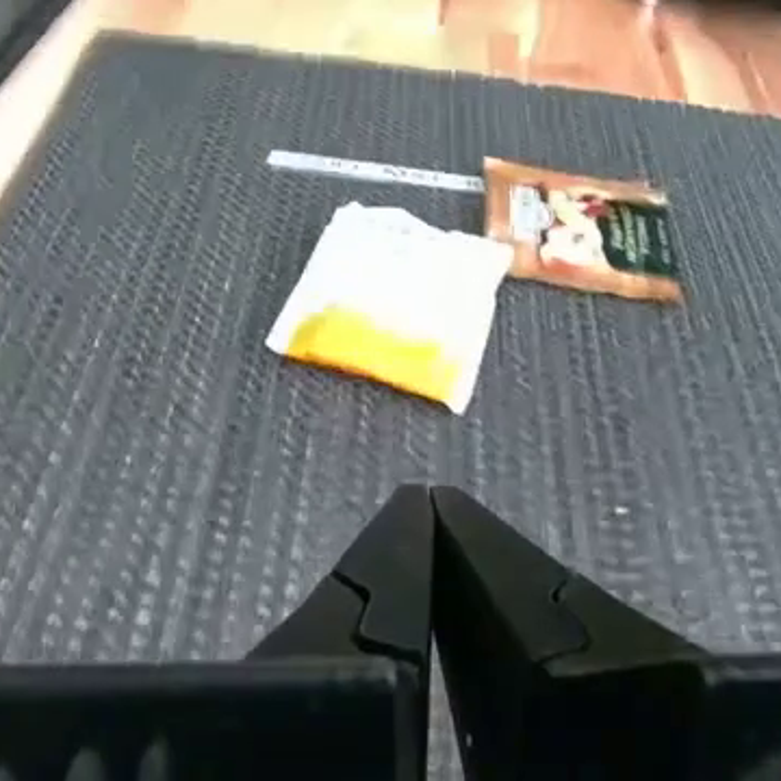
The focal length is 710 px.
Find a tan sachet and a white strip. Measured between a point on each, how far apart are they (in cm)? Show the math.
Tan sachet: at (582, 224), depth: about 28.1 cm
White strip: at (330, 165), depth: about 29.9 cm
Gap across the image: about 10.6 cm
Depth gap = 29.9 - 28.1 = 1.8 cm
Total distance = sqrt(gap across the image^2 + depth gap^2) = sqrt(10.6^2 + 1.8^2) = 10.8 cm
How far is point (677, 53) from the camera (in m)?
0.390
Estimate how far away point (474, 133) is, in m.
0.323
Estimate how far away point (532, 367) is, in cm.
24.0
